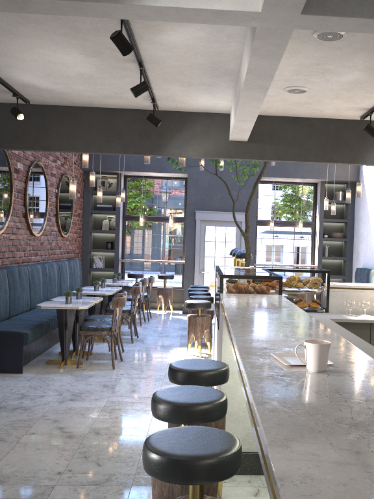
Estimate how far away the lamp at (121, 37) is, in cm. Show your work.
Edges: (120, 20), (132, 51)
Real span ≈ 21.1 cm
Apparent span = √((132 − 120)² + (51 − 20)²) = 33 px
Focal length ≈ 580 px
Depth = focal length × real span / apparent span = 580 × 21.1 / 33 = 370.8 cm
